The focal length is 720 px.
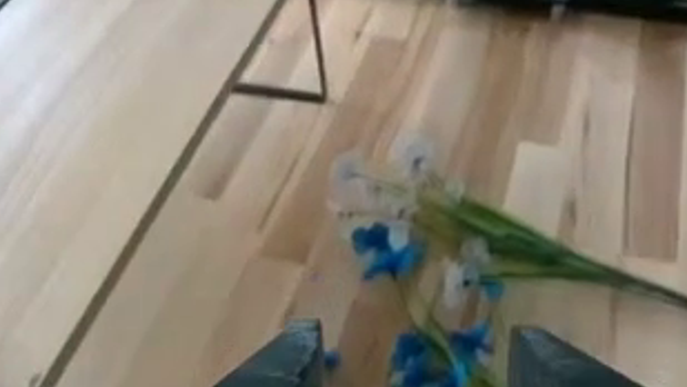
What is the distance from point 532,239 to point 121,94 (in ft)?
0.990

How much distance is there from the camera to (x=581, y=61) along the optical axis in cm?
68.1

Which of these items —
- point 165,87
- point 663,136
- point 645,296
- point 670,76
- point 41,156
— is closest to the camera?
point 41,156

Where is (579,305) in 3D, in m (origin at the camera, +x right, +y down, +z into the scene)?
(0.166, 0.079, 0.498)

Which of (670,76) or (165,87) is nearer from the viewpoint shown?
(165,87)

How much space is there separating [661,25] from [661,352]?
0.377 meters

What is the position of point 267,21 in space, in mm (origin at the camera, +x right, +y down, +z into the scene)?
(-52, -119, 510)

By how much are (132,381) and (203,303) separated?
0.243 feet

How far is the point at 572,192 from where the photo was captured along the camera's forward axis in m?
0.571

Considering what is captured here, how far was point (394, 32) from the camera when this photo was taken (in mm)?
732

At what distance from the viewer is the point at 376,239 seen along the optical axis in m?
0.522

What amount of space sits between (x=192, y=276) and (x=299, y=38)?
29.6cm

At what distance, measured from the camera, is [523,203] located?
1.856ft

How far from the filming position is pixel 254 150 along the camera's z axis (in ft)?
2.063

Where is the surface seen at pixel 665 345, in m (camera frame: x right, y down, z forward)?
(0.216, 0.102, 0.471)

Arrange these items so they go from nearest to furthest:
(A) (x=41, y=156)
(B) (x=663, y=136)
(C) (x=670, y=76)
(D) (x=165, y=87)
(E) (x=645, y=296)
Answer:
(A) (x=41, y=156) → (D) (x=165, y=87) → (E) (x=645, y=296) → (B) (x=663, y=136) → (C) (x=670, y=76)

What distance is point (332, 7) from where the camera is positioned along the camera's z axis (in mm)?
768

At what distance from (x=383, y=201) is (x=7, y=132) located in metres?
0.261

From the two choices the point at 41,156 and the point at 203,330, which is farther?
the point at 203,330

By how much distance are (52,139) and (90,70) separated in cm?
6.6

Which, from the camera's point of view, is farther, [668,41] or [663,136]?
[668,41]

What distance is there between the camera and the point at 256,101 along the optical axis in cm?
67.4

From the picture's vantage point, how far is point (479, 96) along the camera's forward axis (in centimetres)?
65.7
